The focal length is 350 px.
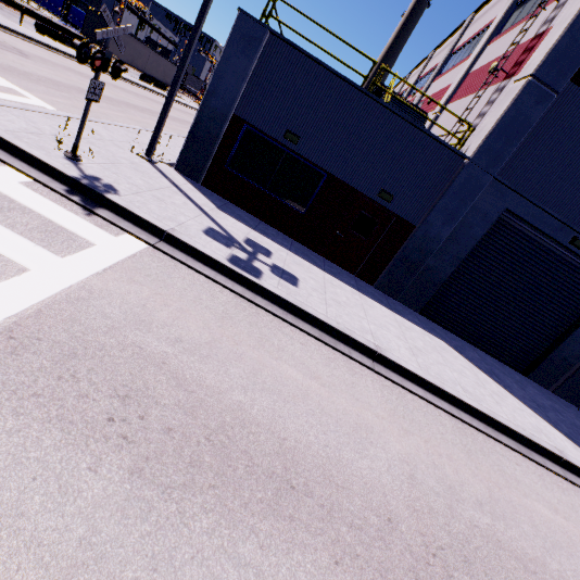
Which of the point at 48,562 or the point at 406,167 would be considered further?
the point at 406,167

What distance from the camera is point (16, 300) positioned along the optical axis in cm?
371

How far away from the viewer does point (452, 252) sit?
39.6 feet

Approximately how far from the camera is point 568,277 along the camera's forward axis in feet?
40.8

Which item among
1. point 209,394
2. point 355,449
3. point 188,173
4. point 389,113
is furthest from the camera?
point 188,173

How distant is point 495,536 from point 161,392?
485 centimetres

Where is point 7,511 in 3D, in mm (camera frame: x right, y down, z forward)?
(-1870, 1459, 2212)

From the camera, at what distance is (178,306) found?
5.31 meters

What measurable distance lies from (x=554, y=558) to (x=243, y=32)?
43.8 feet

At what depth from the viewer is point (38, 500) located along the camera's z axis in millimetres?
2353

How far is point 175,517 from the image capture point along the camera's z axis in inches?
108

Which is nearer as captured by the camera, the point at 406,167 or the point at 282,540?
the point at 282,540

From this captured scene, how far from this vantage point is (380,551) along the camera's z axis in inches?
140

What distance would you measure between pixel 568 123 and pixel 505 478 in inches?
403

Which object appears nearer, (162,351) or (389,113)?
(162,351)

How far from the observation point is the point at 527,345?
13438 millimetres

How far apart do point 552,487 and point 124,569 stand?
8176mm

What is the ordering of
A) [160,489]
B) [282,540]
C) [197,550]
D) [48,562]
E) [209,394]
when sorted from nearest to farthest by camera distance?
[48,562], [197,550], [160,489], [282,540], [209,394]

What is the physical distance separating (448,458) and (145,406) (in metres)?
4.97

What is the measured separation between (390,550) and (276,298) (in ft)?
14.8

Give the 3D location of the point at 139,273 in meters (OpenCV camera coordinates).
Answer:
(-2.43, -0.27, 5.52)

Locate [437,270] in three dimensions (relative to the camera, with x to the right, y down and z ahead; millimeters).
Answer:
(5107, -658, 12326)

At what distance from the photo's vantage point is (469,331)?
13396mm
